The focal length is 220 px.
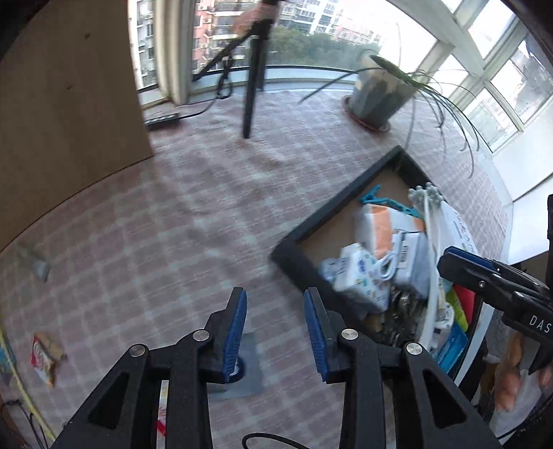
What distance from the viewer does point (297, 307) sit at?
0.771 feet

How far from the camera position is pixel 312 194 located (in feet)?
1.00

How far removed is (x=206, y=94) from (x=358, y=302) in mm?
425

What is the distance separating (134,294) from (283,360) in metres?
0.18

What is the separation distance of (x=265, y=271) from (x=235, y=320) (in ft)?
0.52

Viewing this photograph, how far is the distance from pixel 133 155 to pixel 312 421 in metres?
0.42

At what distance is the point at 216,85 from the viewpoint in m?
0.35

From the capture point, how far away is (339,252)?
10.86 inches

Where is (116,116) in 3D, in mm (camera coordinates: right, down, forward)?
(-197, -137, 191)

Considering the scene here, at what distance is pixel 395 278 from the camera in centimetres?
21.0

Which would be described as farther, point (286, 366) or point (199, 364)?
point (286, 366)

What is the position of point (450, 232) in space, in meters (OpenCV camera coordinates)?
(0.238, 0.007, 0.228)

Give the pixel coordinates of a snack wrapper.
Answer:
(45,357)

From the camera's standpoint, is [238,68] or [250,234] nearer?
[250,234]

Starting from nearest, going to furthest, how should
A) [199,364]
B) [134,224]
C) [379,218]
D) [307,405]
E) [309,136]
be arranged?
[199,364] → [307,405] → [134,224] → [379,218] → [309,136]

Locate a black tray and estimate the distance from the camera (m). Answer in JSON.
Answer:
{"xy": [336, 208], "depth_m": 0.260}

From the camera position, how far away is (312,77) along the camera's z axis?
0.44m

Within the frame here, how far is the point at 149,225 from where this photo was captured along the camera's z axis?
233 mm

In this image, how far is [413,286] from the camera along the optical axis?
0.646 feet
